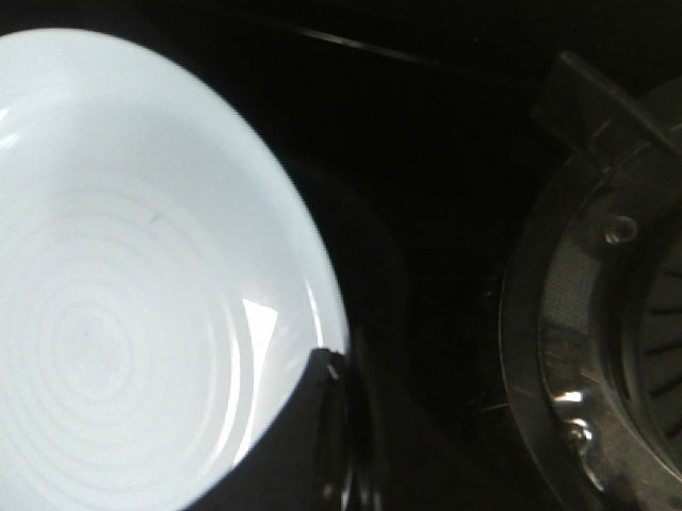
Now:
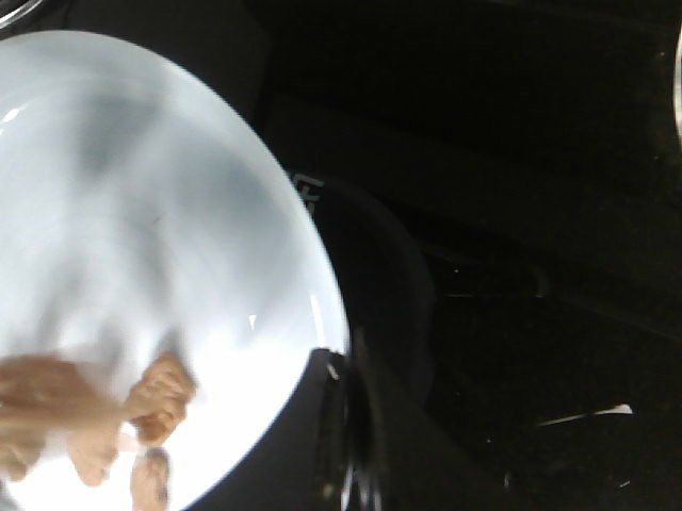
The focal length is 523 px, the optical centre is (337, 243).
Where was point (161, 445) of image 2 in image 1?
out of view
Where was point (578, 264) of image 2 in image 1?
hidden
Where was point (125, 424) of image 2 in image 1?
out of view
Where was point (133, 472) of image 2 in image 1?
out of view
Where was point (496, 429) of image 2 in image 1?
out of view
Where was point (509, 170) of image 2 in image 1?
hidden
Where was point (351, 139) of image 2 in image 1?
hidden
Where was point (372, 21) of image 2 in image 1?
hidden
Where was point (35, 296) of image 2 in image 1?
out of view
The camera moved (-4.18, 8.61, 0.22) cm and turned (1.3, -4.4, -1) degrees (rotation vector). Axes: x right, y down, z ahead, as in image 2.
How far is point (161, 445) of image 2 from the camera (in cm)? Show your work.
Match in image 1: out of view, so can't triangulate
Depth ~ 15.4 cm
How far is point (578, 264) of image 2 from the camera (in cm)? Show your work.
Match in image 1: hidden, so can't triangulate
Depth ~ 18.4 cm
